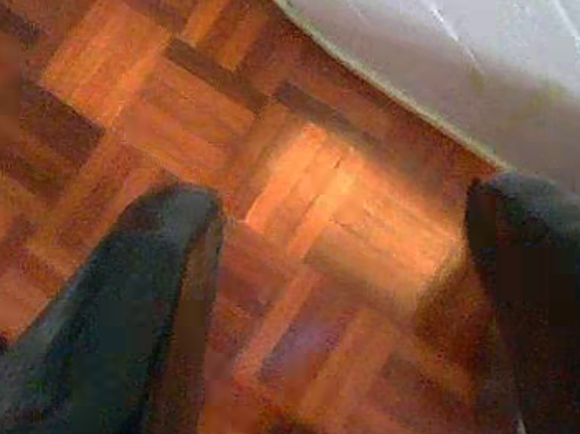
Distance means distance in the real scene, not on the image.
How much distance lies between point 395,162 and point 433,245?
0.304 ft

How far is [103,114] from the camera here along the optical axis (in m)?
0.715

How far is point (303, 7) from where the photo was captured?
2.129ft

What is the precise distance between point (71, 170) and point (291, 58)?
10.15 inches

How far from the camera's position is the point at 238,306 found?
27.48 inches

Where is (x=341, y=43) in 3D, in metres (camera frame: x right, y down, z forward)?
(0.053, -0.178, 0.673)

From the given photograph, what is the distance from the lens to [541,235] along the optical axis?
7.8 centimetres

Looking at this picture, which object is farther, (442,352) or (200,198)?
(442,352)

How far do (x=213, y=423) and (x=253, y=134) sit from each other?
29.4cm

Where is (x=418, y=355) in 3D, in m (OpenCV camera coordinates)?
(0.130, 0.138, 0.676)

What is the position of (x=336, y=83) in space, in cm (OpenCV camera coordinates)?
(4.9, -14.1, 69.3)

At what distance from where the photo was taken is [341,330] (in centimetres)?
68.7

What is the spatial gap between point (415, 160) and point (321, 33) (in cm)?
16.5

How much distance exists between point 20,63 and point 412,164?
43.0 centimetres

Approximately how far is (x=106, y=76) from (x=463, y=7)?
421 mm

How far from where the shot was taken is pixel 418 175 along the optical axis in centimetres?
68.1

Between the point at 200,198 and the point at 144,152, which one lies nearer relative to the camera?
the point at 200,198

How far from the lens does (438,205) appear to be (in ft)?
2.224

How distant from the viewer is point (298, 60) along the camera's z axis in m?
0.699

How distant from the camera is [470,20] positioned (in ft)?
1.453

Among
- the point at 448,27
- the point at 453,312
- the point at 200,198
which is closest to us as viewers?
the point at 200,198

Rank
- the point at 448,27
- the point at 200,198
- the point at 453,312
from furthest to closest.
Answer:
the point at 453,312 → the point at 448,27 → the point at 200,198

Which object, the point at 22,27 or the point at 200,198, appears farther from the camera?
the point at 22,27
